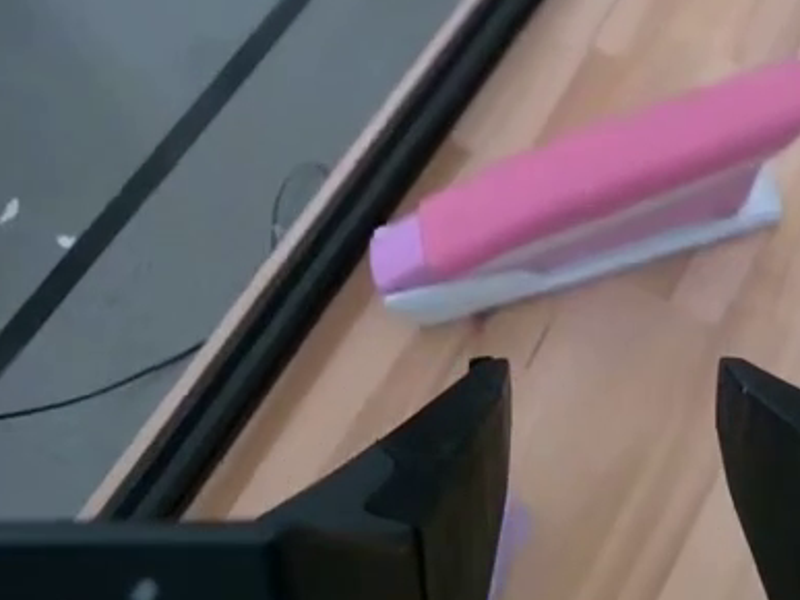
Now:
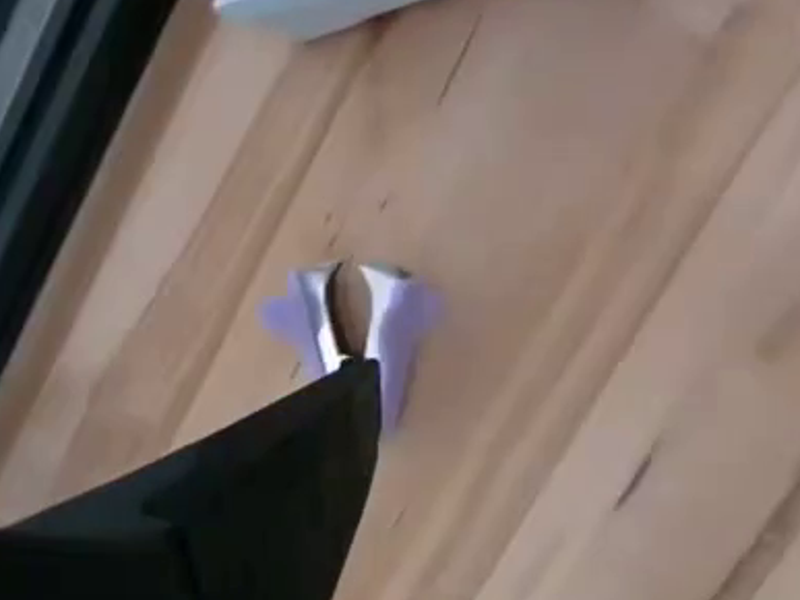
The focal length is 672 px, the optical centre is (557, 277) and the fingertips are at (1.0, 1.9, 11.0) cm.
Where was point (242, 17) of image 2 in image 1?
[397, 309]
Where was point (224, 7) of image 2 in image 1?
[391, 301]
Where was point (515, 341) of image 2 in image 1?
[590, 549]
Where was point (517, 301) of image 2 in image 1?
[591, 515]
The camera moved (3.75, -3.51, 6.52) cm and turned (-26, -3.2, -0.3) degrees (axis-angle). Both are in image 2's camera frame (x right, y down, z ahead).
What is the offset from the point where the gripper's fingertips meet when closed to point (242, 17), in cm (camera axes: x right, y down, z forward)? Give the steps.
Match in image 1: (397, 309)
Lens distortion: small
Corrected for the turn = (397, 309) rotated by (26, 3.2, 0.3) degrees = (425, -11)
Shift in x = 425 - 242 = 183 px
Pixels from centre = 425 - 557 = -132 px
Depth = (focal length * move right - pixels from centre * move ahead) / shift = (672 * 3.75 - (-132) * 6.52) / 183 = (2520 - (-860.64)) / 183 = 3380.64 / 183 = 18.5 cm
Right of the camera = (x - centre x) * depth / focal length = (242 - 557) * 18.5 / 672 = -8.7 cm
Down from the camera = (y - centre y) * depth / focal length = (17 - 277) * 18.5 / 672 = -7.2 cm
Offset = (right, down, depth) - fingertips = (-8.7, -7.2, 18.5) - (1.0, 1.9, 11.0) = (-9.7, -9.1, 7.5) cm
Is that point where the fingertips would close? no
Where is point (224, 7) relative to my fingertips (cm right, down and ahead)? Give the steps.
Match in image 1: (391, 301)
Lens distortion: small
Corrected for the turn = (391, 301) rotated by (26, 3.2, 0.3) degrees = (418, -21)
Shift in x = 418 - 224 = 194 px
Pixels from centre = 418 - 557 = -139 px
Depth = (focal length * move right - pixels from centre * move ahead) / shift = (672 * 3.75 - (-139) * 6.52) / 194 = (2520 - (-906.28)) / 194 = 3426.28 / 194 = 17.7 cm
Right of the camera: about -8.9 cm
Down from the camera: about -7.2 cm
Offset = (right, down, depth) - fingertips = (-8.9, -7.2, 17.7) - (1.0, 1.9, 11.0) = (-9.9, -9.1, 6.7) cm
Is that point where the fingertips would close? no
